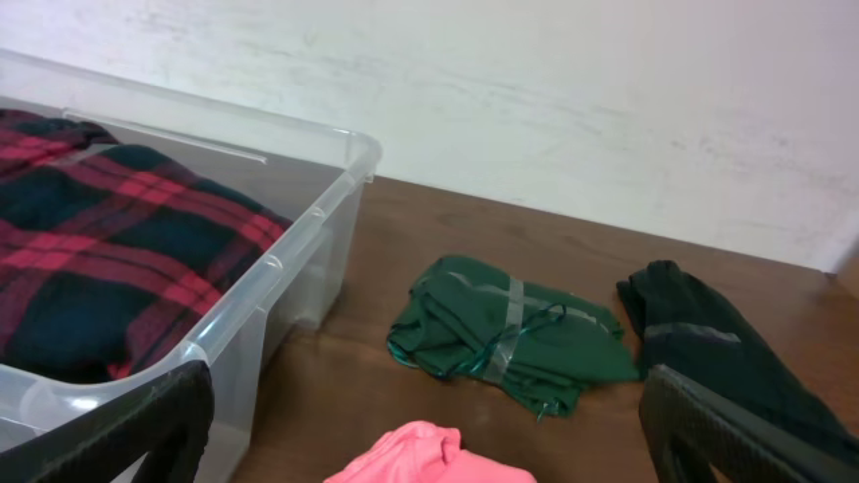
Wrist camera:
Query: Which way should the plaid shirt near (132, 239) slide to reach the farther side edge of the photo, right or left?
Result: right
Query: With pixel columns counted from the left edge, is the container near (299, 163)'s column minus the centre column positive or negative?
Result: negative
